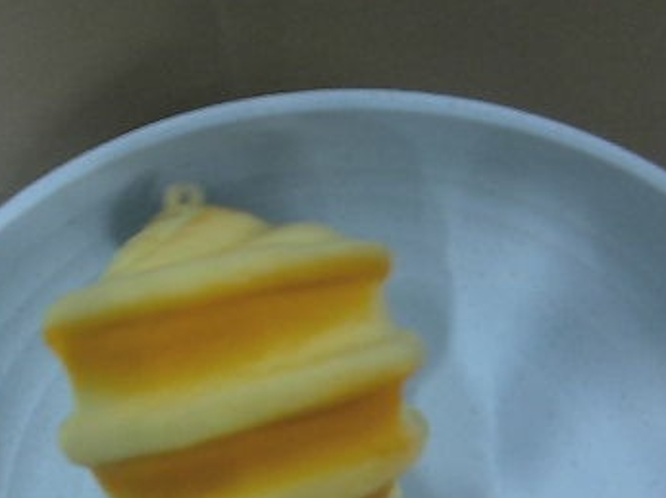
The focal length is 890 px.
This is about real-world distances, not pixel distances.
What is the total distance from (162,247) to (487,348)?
0.071 meters

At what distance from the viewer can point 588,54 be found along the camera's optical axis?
0.556 feet

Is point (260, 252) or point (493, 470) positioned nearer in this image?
point (260, 252)

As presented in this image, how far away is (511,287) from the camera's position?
0.573 ft

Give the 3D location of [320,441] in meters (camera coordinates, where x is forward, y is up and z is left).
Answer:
(0.129, -0.028, 0.002)

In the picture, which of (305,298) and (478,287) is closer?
(305,298)

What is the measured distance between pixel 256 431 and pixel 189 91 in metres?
0.073

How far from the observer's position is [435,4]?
16.7 centimetres

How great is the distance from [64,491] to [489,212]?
4.05 inches

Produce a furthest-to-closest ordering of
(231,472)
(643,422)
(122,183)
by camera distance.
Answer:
(643,422) > (122,183) > (231,472)

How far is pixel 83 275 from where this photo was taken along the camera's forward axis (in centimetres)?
16.6

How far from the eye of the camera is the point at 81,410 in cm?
12.8

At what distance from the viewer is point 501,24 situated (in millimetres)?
168

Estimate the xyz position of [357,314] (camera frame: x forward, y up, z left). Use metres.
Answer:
(0.136, -0.010, -0.004)

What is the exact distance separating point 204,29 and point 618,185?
0.267ft

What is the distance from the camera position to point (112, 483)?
5.03 inches

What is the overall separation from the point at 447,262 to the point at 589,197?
0.028m

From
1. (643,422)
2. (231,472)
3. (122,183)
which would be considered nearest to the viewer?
(231,472)

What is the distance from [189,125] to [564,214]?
0.234 feet

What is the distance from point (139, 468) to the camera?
125mm

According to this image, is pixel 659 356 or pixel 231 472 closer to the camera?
pixel 231 472

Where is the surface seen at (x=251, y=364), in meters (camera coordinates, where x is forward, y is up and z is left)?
(0.127, -0.017, 0.012)

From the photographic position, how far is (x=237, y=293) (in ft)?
0.412
